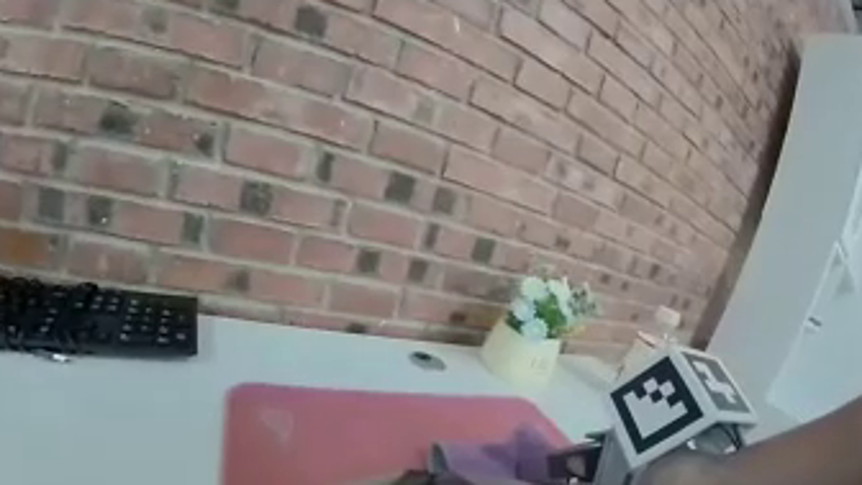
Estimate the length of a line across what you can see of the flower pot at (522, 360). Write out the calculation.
Actual span: about 11.8 cm
Edge pixels: (486, 344), (553, 370)
Span in pixels = sqrt((553 - 486)^2 + (370 - 344)^2) = 72 px
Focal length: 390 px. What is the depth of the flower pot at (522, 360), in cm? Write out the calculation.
Depth = focal length * actual span / span in pixels = 390 * 11.8 / 72 = 63.9 cm
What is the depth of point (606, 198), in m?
0.74
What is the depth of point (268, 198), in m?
0.48
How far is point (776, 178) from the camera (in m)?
0.96
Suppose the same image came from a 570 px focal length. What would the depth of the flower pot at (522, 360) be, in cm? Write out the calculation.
Depth = focal length * actual span / span in pixels = 570 * 11.8 / 72 = 93.4 cm
